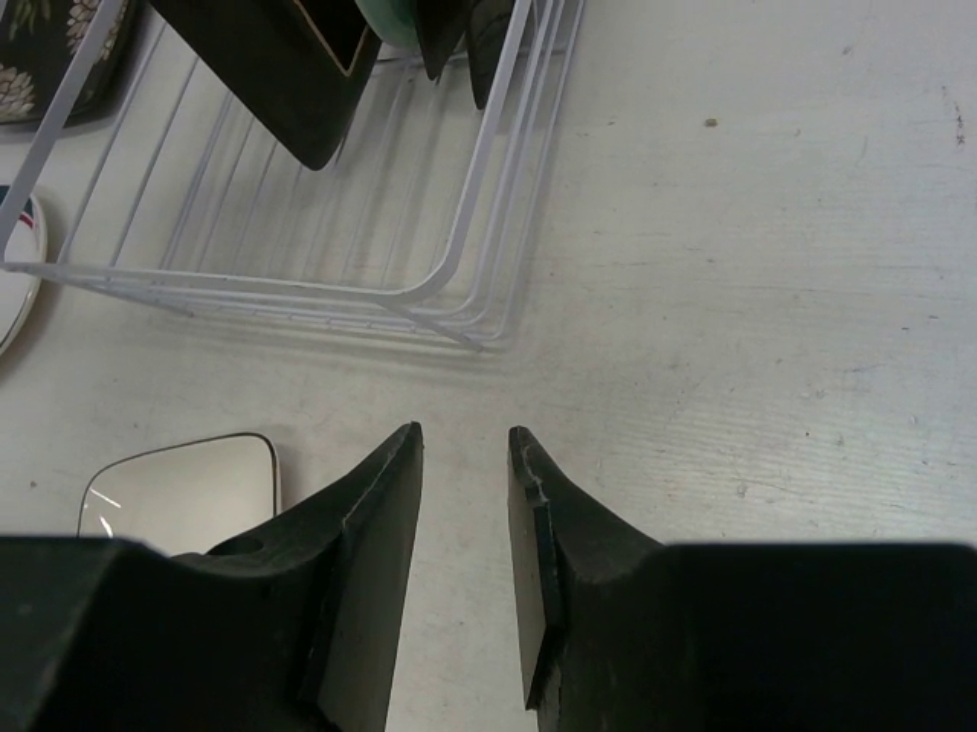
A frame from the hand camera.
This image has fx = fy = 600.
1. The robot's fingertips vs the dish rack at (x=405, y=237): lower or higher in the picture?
lower
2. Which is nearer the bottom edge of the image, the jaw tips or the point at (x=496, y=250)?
the jaw tips
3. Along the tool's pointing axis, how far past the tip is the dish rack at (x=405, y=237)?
226 mm
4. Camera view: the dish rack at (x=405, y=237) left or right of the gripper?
left
